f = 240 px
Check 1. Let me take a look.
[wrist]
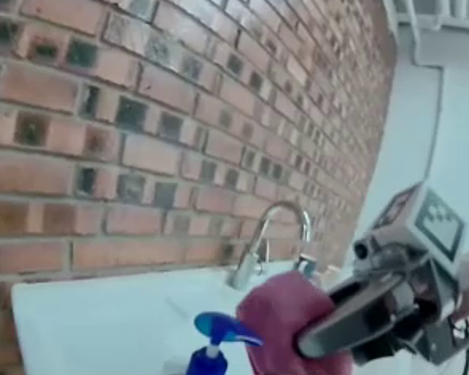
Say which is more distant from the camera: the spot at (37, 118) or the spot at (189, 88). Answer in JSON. {"result": "spot at (189, 88)"}
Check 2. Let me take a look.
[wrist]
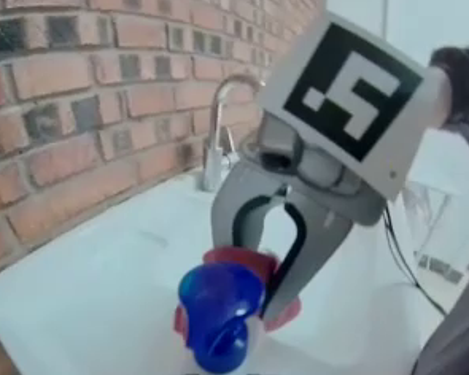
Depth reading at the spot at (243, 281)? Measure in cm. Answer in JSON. {"result_cm": 14.2}
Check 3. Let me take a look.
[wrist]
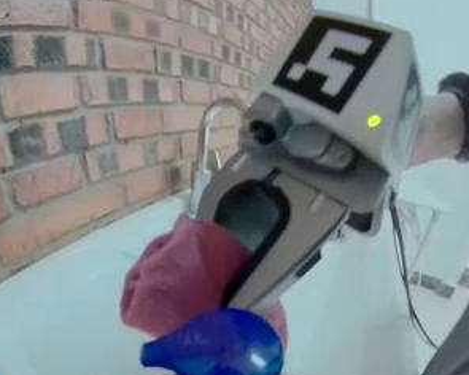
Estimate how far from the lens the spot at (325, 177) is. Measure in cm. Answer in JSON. {"result_cm": 13.7}
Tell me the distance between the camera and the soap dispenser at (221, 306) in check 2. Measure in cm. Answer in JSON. {"result_cm": 13.0}
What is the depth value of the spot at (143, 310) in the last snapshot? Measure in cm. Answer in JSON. {"result_cm": 10.9}
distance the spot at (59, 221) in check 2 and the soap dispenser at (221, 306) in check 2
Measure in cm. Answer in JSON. {"result_cm": 32.8}
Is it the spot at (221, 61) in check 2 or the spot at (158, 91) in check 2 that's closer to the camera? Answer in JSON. {"result": "spot at (158, 91) in check 2"}
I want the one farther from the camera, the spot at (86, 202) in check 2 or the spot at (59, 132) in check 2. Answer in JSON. {"result": "spot at (86, 202) in check 2"}
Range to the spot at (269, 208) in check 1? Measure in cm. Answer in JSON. {"result_cm": 58.8}
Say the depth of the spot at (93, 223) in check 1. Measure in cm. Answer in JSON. {"result_cm": 35.8}
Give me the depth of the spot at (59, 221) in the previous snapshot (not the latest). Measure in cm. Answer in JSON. {"result_cm": 32.2}
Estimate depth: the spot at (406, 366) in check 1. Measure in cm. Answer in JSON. {"result_cm": 35.3}
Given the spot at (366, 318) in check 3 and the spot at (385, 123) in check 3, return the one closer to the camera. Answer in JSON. {"result": "spot at (385, 123) in check 3"}
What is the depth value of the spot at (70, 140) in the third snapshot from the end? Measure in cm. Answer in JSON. {"result_cm": 32.1}
